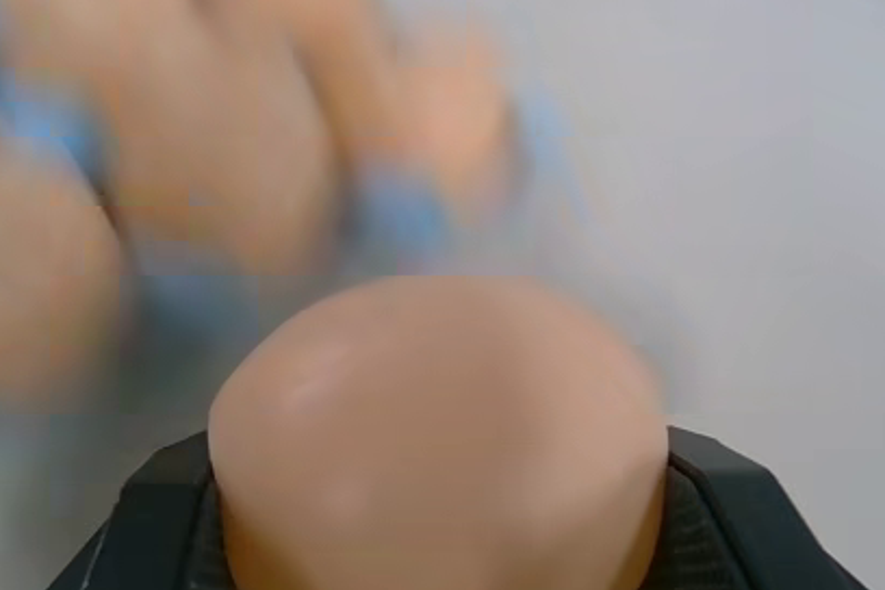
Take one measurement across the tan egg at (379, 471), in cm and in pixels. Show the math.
Actual size: about 4.2 cm
Opposite edges: (215, 471), (662, 471)
Apparent size = 662 - 215 = 447 px
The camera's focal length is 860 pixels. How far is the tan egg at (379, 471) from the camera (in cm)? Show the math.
Distance from the camera = focal length * actual size / apparent size = 860 * 4.2 / 447 = 8.1 cm
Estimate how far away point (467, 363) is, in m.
0.080
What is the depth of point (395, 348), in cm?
8.1
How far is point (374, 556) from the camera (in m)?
0.075
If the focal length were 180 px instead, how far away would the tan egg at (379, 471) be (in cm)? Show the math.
Distance from the camera = focal length * actual size / apparent size = 180 * 4.2 / 447 = 1.7 cm
